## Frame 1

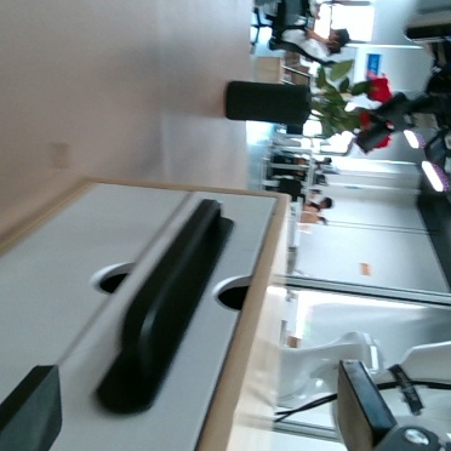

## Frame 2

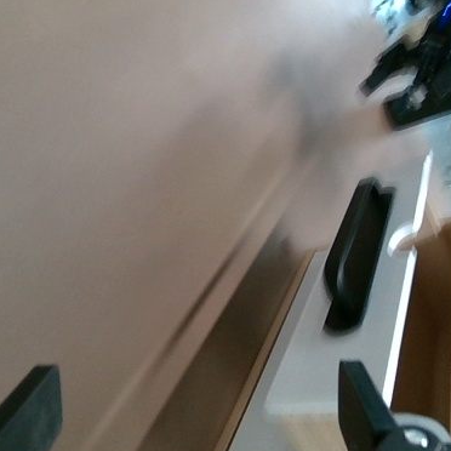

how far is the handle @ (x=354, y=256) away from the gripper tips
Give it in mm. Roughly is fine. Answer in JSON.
{"value_mm": 218}
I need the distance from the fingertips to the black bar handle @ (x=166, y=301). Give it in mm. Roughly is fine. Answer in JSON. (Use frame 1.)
{"value_mm": 98}
